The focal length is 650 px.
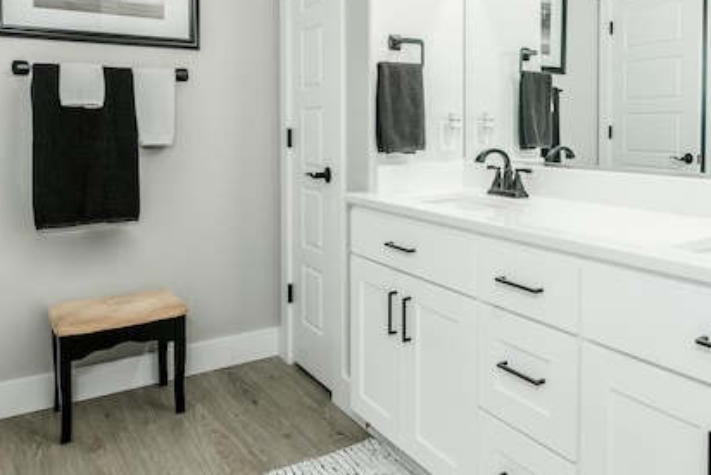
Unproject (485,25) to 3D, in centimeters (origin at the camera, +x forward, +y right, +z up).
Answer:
(252, 52, 84)

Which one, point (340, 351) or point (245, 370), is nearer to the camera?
point (340, 351)

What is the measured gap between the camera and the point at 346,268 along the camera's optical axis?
256 centimetres

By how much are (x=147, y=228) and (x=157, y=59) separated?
722 mm

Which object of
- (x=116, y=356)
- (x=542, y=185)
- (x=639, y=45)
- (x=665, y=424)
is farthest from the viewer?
(x=116, y=356)

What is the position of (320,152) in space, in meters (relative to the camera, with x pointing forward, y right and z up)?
(2.77, -0.15, 0.36)

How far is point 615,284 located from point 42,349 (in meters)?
2.31

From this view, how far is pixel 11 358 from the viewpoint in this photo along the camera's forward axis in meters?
2.71

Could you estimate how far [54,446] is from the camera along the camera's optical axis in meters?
2.47

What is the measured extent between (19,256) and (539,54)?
84.0 inches

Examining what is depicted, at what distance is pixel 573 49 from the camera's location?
215cm

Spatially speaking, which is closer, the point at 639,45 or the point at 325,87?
the point at 639,45

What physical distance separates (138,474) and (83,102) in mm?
1349

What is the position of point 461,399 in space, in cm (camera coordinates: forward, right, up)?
(184, 30, -45)

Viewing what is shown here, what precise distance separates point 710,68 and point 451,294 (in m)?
0.97

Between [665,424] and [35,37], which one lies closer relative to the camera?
[665,424]

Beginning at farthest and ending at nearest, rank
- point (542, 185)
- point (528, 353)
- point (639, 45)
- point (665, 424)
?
point (542, 185) → point (639, 45) → point (528, 353) → point (665, 424)

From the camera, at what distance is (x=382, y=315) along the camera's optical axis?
2219mm

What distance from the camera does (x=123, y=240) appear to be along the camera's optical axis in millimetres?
2846

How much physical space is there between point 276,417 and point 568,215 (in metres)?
1.40

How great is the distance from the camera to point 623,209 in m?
1.98

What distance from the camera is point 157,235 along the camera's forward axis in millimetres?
2915

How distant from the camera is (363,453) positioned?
232 centimetres
